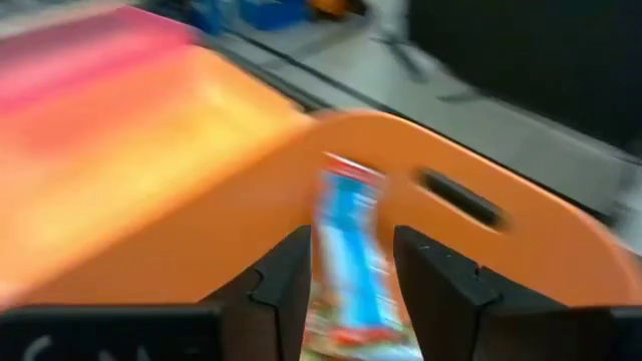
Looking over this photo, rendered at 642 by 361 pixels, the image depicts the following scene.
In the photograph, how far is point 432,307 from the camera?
0.078 m

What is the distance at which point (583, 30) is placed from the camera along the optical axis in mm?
1514

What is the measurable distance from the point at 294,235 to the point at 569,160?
1.962m

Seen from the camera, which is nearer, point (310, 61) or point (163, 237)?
point (163, 237)

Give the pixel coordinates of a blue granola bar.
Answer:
[351, 246]

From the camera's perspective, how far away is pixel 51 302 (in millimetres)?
145

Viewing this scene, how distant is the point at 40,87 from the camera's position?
0.464 meters

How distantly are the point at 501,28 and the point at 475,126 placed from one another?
57.2 cm

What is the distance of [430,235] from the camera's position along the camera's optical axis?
0.226 meters

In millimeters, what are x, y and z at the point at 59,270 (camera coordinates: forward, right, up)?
(143, -117, -39)

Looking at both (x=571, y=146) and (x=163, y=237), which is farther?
(x=571, y=146)

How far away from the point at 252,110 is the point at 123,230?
0.244 meters

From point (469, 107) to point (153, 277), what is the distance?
2074mm

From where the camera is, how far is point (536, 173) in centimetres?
154.6

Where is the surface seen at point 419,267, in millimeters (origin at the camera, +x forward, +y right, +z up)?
(84, 25, -22)

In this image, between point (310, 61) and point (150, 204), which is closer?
point (150, 204)

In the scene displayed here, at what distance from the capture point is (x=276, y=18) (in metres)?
2.544

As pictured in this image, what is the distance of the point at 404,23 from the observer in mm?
2364
